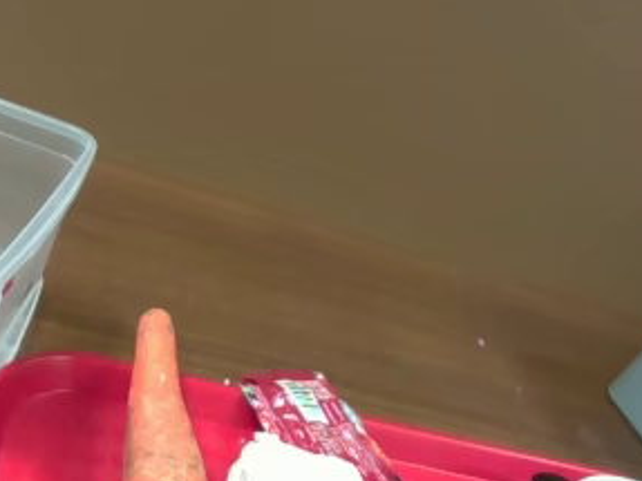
**Question:** Camera-to-spot at [41, 385] range? Answer in m.
**Answer:** 0.327m.

**Question:** Estimate the distance from the camera to the spot at [578, 345]. Answer in m.
**Answer:** 0.650m.

**Question:** Note to self: check how much farther the spot at [611, 110] is from the camera than the spot at [36, 459]. Answer in m.
**Answer:** 0.362m.

**Question:** Distance of the spot at [365, 115] from camera < 0.3m?
**Answer:** No.

**Question:** What is the depth value of the spot at [72, 146]? Answer in m.
**Answer:** 0.352m.

**Question:** Distance of the spot at [27, 403] from the lens? Answer in m.
**Answer:** 0.319m.

**Question:** Determine the distance from the spot at [72, 146] to the spot at [27, 403]. Answer in m.
**Answer:** 0.129m.

